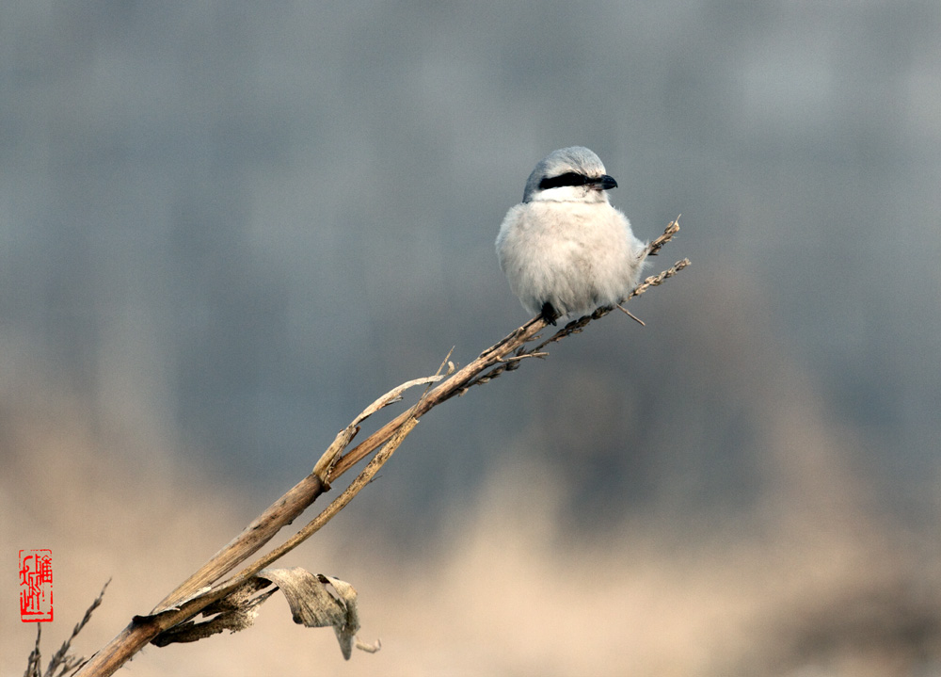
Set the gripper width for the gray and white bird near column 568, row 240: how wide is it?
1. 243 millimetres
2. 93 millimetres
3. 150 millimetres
2
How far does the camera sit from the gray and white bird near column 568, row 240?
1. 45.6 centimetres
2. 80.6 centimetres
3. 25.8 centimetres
2
